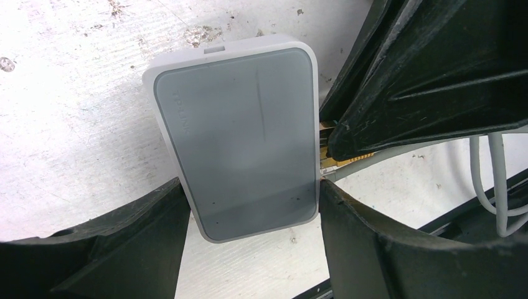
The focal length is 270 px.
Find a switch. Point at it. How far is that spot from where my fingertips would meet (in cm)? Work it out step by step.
Where the fingertips would meet: at (253, 183), depth: about 14.9 cm
Switch: at (236, 131), depth: about 11.9 cm
Ahead = object depth - fingertip depth = 11.9 - 14.9 = -3.0 cm
Right of the fingertips: about -0.6 cm
Down from the fingertips: about -2.6 cm
Distance = sqrt(ahead^2 + right^2 + down^2) = sqrt((-3.0)^2 + (-0.6)^2 + (-2.6)^2) = 4.0 cm
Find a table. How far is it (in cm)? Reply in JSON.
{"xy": [75, 112], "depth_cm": 15.0}
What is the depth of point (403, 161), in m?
0.239
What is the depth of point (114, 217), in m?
0.088
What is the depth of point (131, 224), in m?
0.083
